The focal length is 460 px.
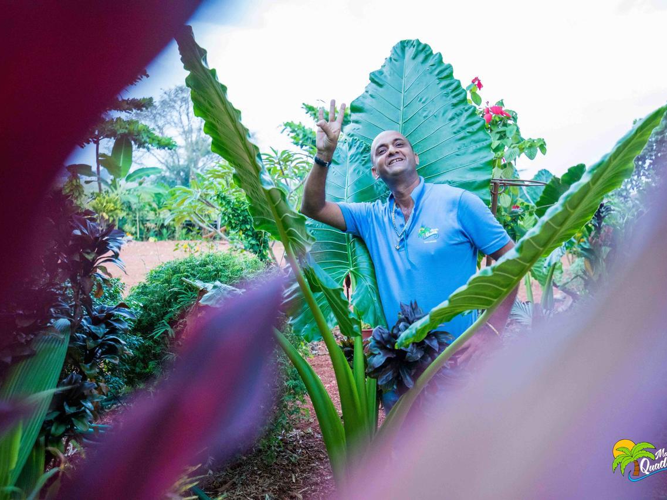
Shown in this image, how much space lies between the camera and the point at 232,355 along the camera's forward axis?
1.71 meters

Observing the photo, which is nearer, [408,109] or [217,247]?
[408,109]

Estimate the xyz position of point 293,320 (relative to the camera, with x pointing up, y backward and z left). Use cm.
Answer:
(-28, -180, 16)

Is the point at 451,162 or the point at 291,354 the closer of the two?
the point at 291,354

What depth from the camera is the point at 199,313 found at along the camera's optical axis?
1.86 meters

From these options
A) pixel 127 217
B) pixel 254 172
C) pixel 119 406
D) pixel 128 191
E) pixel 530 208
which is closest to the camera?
pixel 254 172

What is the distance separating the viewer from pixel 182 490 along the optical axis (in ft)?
3.18

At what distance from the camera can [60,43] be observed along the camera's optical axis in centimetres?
56

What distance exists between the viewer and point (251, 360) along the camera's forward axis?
1.83m

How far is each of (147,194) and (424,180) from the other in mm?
5935

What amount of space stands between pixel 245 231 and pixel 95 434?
2787 mm

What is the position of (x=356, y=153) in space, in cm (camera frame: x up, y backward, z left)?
(43, -207, -10)

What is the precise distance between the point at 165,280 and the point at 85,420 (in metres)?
1.24

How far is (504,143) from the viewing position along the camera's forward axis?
2.90 metres

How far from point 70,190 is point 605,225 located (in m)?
3.05

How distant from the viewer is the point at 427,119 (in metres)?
2.04

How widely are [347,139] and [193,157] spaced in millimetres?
5244

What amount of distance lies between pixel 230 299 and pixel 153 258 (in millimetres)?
3972

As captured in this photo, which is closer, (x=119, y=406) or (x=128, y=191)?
(x=119, y=406)

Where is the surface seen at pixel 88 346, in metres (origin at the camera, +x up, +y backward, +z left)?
(-0.25, -1.17, 0.62)

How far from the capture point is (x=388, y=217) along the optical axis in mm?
1764

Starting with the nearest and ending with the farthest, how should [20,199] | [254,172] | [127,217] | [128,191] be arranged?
[20,199], [254,172], [128,191], [127,217]

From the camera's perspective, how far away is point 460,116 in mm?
2003
